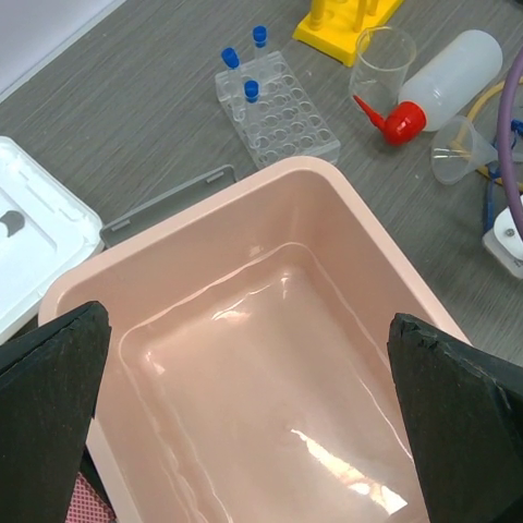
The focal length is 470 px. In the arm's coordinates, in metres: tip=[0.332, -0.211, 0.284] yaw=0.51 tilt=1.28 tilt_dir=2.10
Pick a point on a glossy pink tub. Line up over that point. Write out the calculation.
Glossy pink tub: pixel (248, 429)
Going straight down, the gripper lands at: (265, 411)
Error right in the picture ~ -0.014 m
Error up in the picture ~ -0.015 m
Picture right, in the arm's axes = (cos(yaw), sin(yaw)) = (cos(0.51), sin(0.51)) = (0.873, 0.488)
Picture up, in the arm's axes = (-sin(yaw), cos(yaw)) = (-0.488, 0.873)
Move = error right * picture right + error up * picture up = -0.014 * (0.873, 0.488) + (-0.015) * (-0.488, 0.873) = (-0.005, -0.020) m
Target = tip + move = (0.332, -0.211) + (-0.005, -0.020) = (0.327, -0.231) m
Distance to move = sqrt((-0.005)**2 + (-0.020)**2) = 0.021 m
Lined up already (within 0.02 m)? 0.021 >= 0.02, so no
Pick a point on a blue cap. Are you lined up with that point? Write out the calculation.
Blue cap: pixel (229, 57)
Going straight down, the gripper lands at: (265, 411)
Error right in the picture ~ -0.030 m
Error up in the picture ~ 0.295 m
Picture right, in the arm's axes = (cos(yaw), sin(yaw)) = (cos(0.51), sin(0.51)) = (0.873, 0.488)
Picture up, in the arm's axes = (-sin(yaw), cos(yaw)) = (-0.488, 0.873)
Move = error right * picture right + error up * picture up = -0.030 * (0.873, 0.488) + 0.295 * (-0.488, 0.873) = (-0.170, 0.243) m
Target = tip + move = (0.332, -0.211) + (-0.170, 0.243) = (0.162, 0.032) m
Distance to move = sqrt((-0.170)**2 + 0.243**2) = 0.297 m
Lined up (within 0.02 m)? 0.297 >= 0.02, so no
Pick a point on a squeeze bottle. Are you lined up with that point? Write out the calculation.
Squeeze bottle: pixel (454, 76)
Going straight down, the gripper lands at: (265, 411)
Error right in the picture ~ 0.188 m
Error up in the picture ~ 0.308 m
Picture right, in the arm's axes = (cos(yaw), sin(yaw)) = (cos(0.51), sin(0.51)) = (0.873, 0.488)
Picture up, in the arm's axes = (-sin(yaw), cos(yaw)) = (-0.488, 0.873)
Move = error right * picture right + error up * picture up = 0.188 * (0.873, 0.488) + 0.308 * (-0.488, 0.873) = (0.014, 0.361) m
Target = tip + move = (0.332, -0.211) + (0.014, 0.361) = (0.346, 0.150) m
Distance to move = sqrt(0.014**2 + 0.361**2) = 0.361 m
Lined up (within 0.02 m)? 0.361 >= 0.02, so no
